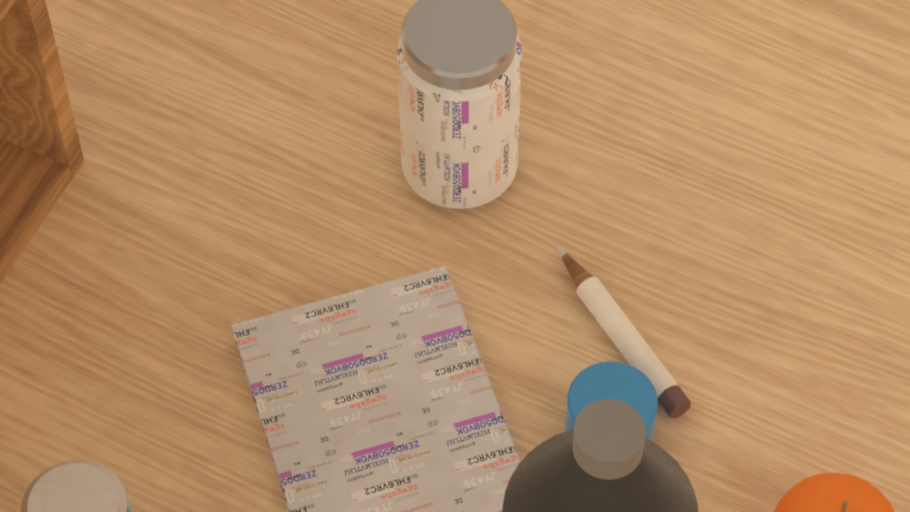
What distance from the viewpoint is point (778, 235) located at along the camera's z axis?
1.393 metres

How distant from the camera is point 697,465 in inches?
51.59

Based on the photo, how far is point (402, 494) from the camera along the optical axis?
128.7 cm

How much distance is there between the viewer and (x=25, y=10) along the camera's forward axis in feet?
4.199

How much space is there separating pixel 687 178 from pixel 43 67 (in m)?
0.393

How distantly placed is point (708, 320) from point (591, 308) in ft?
0.228

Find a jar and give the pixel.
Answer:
[459,100]

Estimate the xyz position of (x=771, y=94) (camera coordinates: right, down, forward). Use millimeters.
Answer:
(198, -101, 1450)

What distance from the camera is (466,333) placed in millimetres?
1343

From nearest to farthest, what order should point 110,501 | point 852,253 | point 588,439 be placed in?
point 588,439
point 110,501
point 852,253

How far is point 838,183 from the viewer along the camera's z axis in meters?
1.413

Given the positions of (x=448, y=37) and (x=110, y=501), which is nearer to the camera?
(x=110, y=501)

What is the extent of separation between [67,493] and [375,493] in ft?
0.659

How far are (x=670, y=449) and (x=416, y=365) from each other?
0.153m

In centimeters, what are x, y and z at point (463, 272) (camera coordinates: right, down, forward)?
(0.5, 1.0, 138.0)

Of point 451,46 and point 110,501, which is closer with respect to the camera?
point 110,501

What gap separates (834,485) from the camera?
123.4cm

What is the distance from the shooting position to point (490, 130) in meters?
1.337
